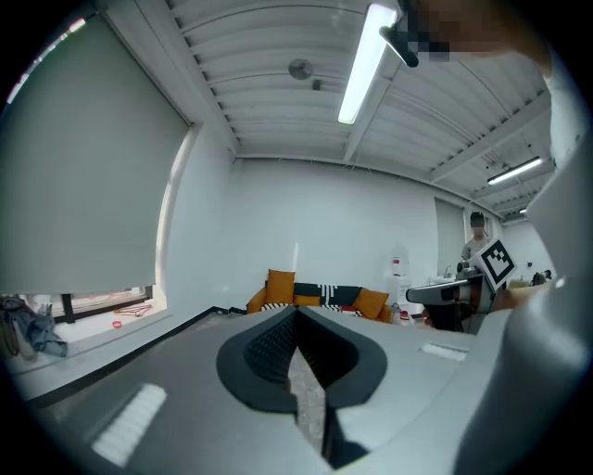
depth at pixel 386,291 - 2.08 m
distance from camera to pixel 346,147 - 2.02 m
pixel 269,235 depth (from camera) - 2.22 m
